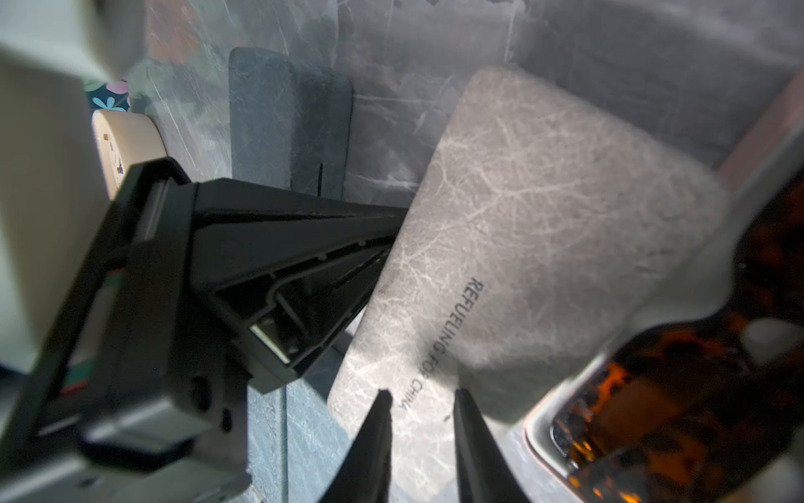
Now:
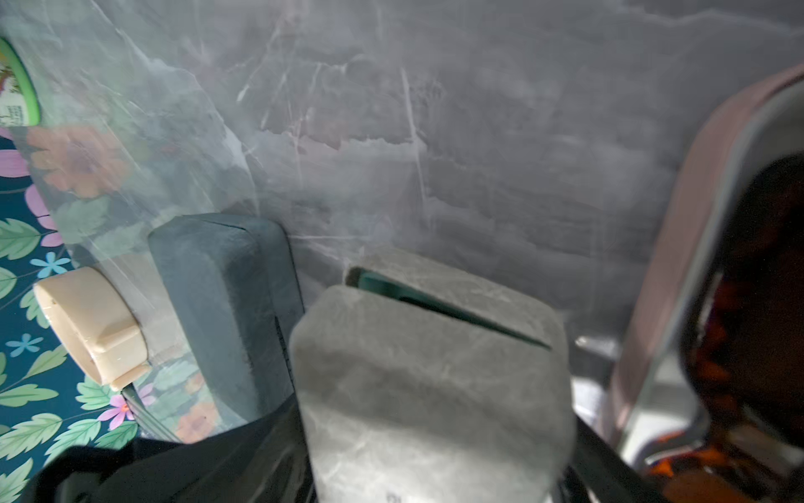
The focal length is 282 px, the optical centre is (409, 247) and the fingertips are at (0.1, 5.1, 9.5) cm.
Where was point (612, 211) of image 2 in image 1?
[693, 90]
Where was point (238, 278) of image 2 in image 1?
[306, 102]
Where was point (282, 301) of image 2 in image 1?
[330, 153]
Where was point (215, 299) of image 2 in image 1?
[278, 117]
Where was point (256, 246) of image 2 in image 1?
[328, 82]
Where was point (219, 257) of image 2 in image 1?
[297, 72]
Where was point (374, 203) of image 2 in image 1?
[452, 64]
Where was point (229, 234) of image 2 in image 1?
[308, 63]
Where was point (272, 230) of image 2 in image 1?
[343, 80]
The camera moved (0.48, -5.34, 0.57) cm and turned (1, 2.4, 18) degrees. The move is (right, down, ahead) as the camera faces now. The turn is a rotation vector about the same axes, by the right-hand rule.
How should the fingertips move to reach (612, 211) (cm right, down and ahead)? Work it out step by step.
Same point in image 1: (693, 90)
Lens distortion: small
Corrected for the turn = (693, 90) rotated by (-1, -2.4, -18) degrees = (610, 28)
Disparity in y = 28 - 211 = -183 px
Pixels from centre = 28 - 247 = -219 px
Depth = (focal length × move down - pixels from centre × move ahead) / disparity = (282 × (-5.34) - (-219) × 0.57) / (-183) = (-1505.88 - (-124.83)) / (-183) = -1381.05 / (-183) = 7.5 cm
Right of the camera = (x - centre x) × depth / focal length = (612 - 409) × 7.5 / 282 = 5.4 cm
Down from the camera = (y - centre y) × depth / focal length = (211 - 247) × 7.5 / 282 = -1.0 cm
Offset = (right, down, depth) - fingertips = (5.4, -1.0, 7.5) - (0.1, 5.1, 9.5) = (5.3, -6.1, -2.0) cm
Between the fingers? no
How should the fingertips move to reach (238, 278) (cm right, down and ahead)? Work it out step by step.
Same point in image 1: (306, 102)
Lens distortion: small, but non-square pixels can throw off triangulation
Estimated depth ≈ 11.8 cm
Right of the camera = (x - centre x) × depth / focal length = (238 - 409) × 11.8 / 282 = -7.2 cm
Down from the camera = (y - centre y) × depth / focal length = (278 - 247) × 11.8 / 282 = 1.3 cm
Offset = (right, down, depth) - fingertips = (-7.2, 1.3, 11.8) - (0.1, 5.1, 9.5) = (-7.3, -3.8, 2.3) cm
Between the fingers? no
